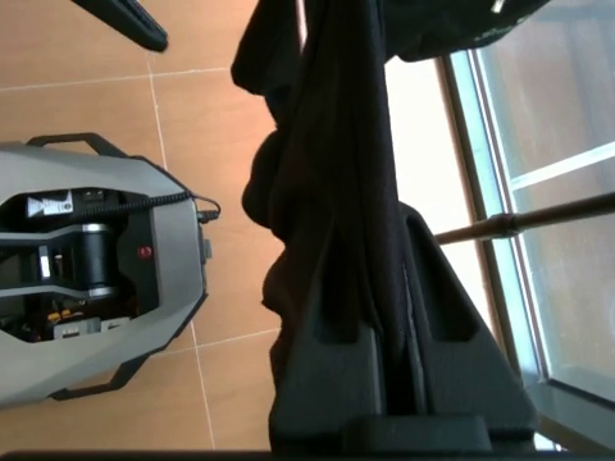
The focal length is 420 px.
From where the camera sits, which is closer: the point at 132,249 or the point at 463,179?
the point at 132,249

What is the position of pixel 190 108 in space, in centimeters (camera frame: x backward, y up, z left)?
(-123.6, 35.7, 34.3)

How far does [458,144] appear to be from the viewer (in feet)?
4.463

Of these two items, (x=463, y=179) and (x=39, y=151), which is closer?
(x=39, y=151)

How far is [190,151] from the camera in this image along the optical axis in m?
1.226

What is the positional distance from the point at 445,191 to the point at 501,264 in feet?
0.980

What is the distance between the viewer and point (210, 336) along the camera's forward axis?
47.22 inches

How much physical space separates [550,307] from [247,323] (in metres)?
0.982

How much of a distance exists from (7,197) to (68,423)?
62.1 centimetres

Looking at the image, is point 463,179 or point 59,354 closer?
point 59,354

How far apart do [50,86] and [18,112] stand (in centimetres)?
10.9

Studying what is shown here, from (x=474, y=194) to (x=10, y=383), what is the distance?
1.321m

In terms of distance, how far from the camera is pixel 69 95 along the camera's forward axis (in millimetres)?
1207

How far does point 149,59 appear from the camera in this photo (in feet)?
4.067

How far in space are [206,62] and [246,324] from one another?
78.4 cm

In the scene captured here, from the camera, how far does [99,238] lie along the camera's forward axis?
99.4cm

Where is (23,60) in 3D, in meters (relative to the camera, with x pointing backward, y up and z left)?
(-1.204, 0.472, 0.787)

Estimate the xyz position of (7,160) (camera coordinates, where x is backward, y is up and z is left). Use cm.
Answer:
(-95.4, 15.3, 65.9)

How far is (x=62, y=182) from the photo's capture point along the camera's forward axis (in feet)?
3.172

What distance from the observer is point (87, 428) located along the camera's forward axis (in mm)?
1153

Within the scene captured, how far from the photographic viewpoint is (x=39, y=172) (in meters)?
0.962
